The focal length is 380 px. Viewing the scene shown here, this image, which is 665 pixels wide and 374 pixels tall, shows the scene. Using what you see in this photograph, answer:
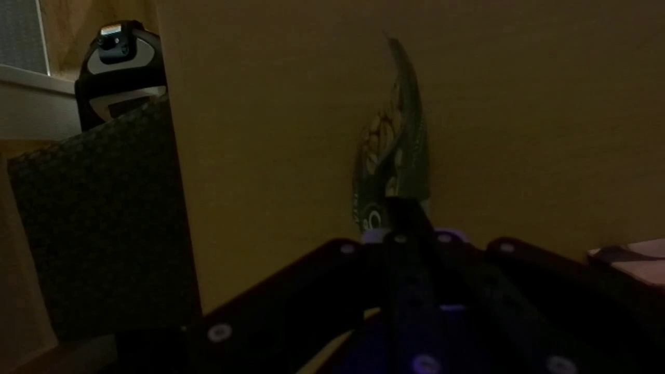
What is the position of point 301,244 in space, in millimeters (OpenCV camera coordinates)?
(-31, 54, 360)

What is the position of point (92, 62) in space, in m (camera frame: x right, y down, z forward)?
(-0.582, -0.303, 0.917)

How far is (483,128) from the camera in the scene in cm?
33.1

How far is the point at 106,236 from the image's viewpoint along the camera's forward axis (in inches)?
27.87

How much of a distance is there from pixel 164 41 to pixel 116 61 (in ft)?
2.162

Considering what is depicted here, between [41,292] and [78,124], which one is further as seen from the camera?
[78,124]

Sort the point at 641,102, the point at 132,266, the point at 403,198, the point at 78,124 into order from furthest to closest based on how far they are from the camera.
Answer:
the point at 78,124 > the point at 132,266 > the point at 641,102 > the point at 403,198

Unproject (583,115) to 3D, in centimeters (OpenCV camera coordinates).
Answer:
(20.8, -6.1, 32.0)

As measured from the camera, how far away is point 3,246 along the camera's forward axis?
0.743 metres

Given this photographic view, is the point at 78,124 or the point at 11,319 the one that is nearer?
the point at 11,319

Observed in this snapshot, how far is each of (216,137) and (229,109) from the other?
30 mm

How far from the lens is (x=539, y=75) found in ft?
1.056

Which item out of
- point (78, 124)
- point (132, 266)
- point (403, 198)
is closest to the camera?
point (403, 198)

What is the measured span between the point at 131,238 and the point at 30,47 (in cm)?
95.7

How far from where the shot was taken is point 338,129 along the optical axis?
34.8 centimetres

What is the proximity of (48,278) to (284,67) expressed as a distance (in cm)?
70.9

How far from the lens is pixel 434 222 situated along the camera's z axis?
34.2 cm

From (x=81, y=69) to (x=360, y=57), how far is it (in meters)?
0.896

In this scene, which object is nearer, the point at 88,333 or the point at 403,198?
the point at 403,198

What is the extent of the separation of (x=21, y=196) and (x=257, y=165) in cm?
65.6

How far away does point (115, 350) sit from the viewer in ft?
3.556

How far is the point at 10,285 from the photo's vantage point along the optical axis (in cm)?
74.4

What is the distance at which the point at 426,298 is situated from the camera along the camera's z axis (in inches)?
3.59
